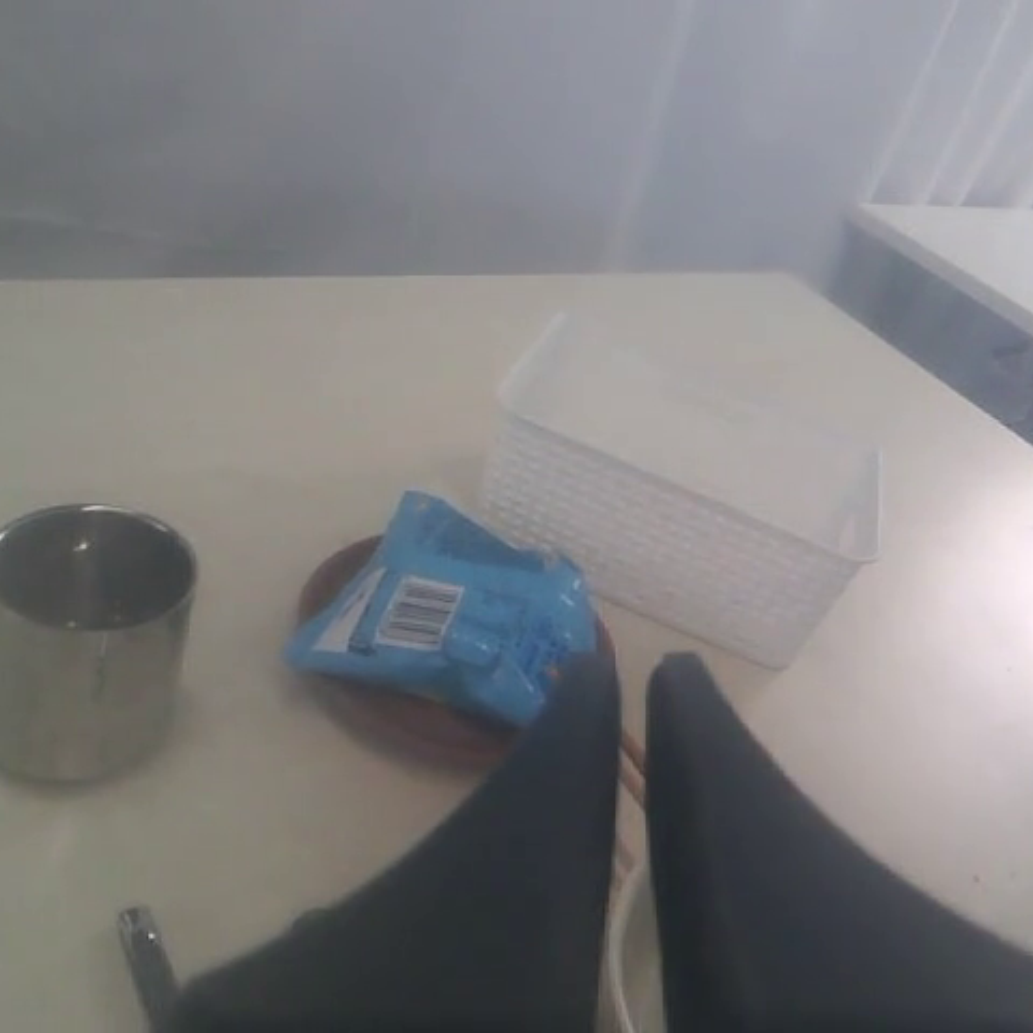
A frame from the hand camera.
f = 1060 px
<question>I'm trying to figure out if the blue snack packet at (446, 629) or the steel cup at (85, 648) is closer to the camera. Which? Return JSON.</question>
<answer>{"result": "steel cup"}</answer>
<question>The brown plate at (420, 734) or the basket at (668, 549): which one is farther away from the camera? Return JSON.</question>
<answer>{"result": "basket"}</answer>
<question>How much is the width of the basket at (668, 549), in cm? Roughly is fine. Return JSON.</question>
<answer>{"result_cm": 19}</answer>
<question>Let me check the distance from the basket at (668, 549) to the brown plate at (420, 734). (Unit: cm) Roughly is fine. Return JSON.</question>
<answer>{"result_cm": 17}</answer>
